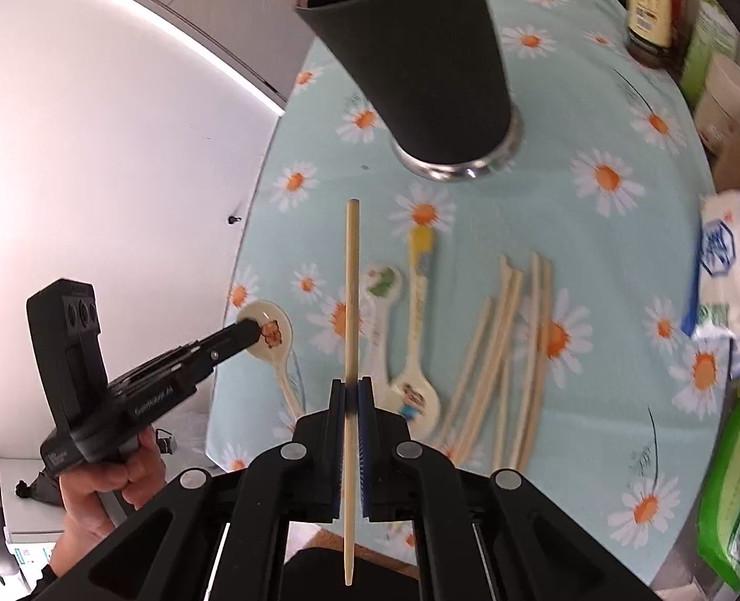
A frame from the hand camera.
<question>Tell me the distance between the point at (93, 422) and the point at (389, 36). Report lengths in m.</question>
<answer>Approx. 0.252 m.</answer>
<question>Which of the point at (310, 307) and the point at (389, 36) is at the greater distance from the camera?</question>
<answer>The point at (310, 307).</answer>
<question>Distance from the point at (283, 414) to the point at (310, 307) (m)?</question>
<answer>Approx. 0.099 m.</answer>
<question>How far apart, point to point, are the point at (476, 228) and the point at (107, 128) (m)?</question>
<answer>Approx. 1.423 m.</answer>
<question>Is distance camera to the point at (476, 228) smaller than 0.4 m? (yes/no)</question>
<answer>Yes.</answer>
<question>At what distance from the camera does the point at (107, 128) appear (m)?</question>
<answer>Approx. 0.815 m.</answer>
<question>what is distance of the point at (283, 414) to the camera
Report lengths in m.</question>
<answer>Approx. 0.266 m.</answer>
